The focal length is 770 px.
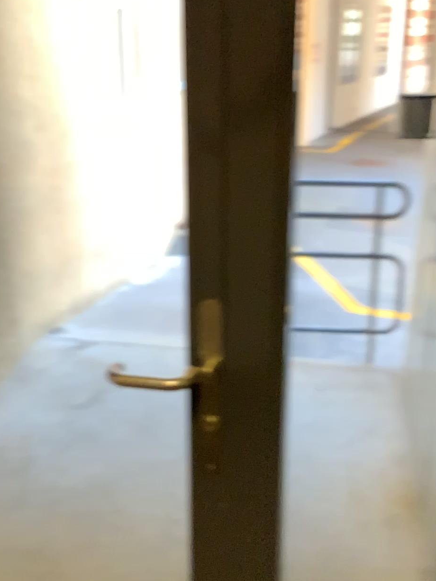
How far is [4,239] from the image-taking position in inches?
143

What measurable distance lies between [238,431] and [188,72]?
525mm

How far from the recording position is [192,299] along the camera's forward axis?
1110 millimetres

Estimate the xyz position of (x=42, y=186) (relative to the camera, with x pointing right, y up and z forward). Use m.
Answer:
(-0.86, 0.51, 3.84)

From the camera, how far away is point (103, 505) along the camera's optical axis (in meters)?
2.58

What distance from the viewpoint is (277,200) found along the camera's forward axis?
3.39ft

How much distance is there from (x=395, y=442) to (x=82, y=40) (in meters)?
2.10

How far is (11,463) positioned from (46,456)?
0.13 meters

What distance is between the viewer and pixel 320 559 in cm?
235

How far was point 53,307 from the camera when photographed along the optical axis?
3940 millimetres

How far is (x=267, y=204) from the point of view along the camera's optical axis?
3.39ft

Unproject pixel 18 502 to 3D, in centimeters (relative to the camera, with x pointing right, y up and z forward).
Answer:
(-68, -73, 262)

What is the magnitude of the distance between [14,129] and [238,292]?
2.92m

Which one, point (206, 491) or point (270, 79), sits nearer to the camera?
point (270, 79)

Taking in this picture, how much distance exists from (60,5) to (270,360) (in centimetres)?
269

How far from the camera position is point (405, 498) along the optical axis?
8.53ft

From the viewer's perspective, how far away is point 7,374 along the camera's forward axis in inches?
141

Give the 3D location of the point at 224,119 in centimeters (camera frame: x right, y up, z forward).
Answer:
(1, 22, 101)

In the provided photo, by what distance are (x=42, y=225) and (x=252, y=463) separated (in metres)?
2.90
